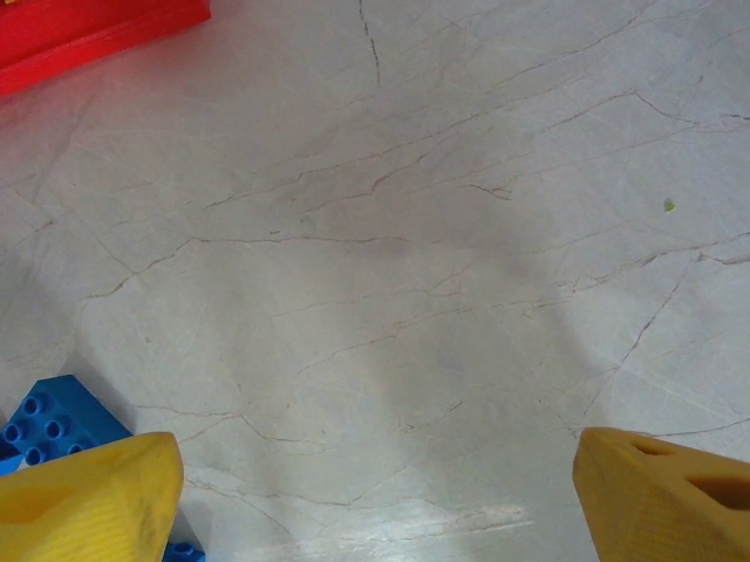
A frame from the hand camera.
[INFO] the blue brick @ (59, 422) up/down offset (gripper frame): 2.9 inches down
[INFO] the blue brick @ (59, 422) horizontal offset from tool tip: 5.6 inches left
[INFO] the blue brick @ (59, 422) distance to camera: 8.1 inches
